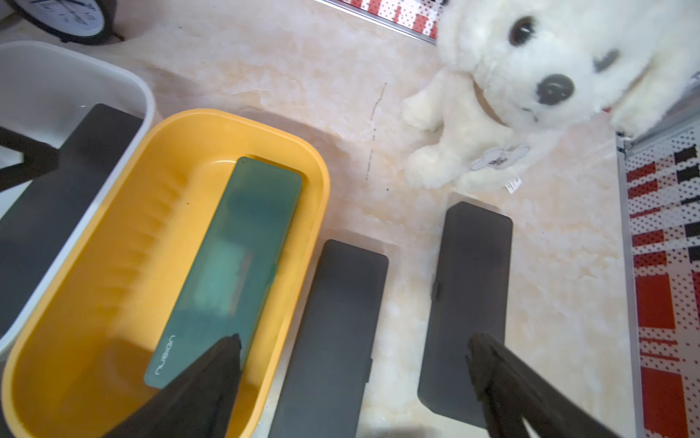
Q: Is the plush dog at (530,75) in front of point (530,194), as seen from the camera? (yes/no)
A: Yes.
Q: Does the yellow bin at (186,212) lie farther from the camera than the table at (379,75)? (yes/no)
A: No.
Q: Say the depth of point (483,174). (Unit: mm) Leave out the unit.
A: 279
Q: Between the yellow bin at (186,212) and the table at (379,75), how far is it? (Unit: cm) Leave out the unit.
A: 29.7
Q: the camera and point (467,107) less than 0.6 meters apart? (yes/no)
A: Yes.
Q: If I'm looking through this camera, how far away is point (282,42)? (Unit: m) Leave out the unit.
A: 0.346
